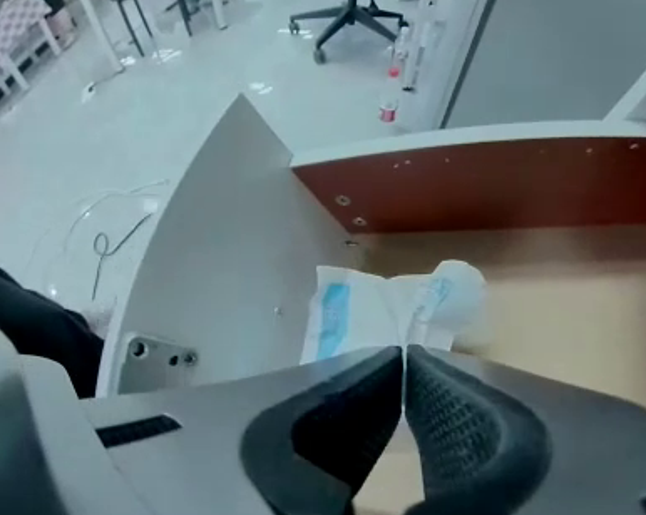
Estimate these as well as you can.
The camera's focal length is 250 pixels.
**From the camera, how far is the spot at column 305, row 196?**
21.5 cm.

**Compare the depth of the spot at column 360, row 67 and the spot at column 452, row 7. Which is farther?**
The spot at column 360, row 67.

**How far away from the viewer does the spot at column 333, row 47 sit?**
113.2 cm.

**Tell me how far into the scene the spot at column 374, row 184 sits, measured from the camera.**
18.4 cm.

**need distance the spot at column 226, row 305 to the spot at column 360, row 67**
133.0 cm.

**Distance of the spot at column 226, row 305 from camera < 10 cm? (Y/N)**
N.

